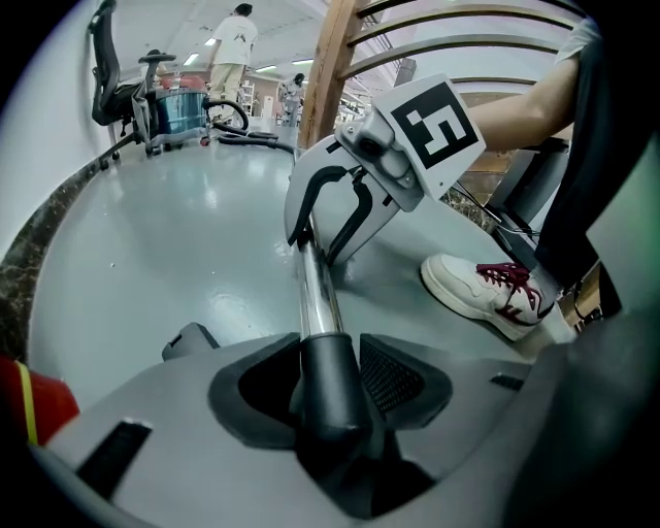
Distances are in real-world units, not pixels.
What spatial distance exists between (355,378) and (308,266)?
0.305ft

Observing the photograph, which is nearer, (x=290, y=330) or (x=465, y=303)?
(x=290, y=330)

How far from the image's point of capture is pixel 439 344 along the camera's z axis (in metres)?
0.165

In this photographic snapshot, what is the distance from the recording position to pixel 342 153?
4.93 inches

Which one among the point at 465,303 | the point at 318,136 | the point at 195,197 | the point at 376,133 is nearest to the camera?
the point at 376,133

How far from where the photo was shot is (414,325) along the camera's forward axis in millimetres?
180

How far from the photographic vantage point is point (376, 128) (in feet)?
0.308

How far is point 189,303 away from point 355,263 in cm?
22.2

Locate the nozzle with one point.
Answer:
(330, 414)

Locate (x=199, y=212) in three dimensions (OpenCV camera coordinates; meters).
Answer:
(-0.244, -0.091, 0.236)

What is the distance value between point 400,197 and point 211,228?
273 mm

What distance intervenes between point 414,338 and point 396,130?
21.6 centimetres

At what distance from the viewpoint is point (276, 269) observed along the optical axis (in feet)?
0.637

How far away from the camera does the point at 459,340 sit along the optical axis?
17.3 cm

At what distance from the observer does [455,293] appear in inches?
7.82

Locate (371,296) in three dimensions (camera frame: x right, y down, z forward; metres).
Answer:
(0.055, 0.047, 0.199)

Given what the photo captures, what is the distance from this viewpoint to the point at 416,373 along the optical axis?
4.6 centimetres

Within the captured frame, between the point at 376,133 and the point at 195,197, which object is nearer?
the point at 376,133
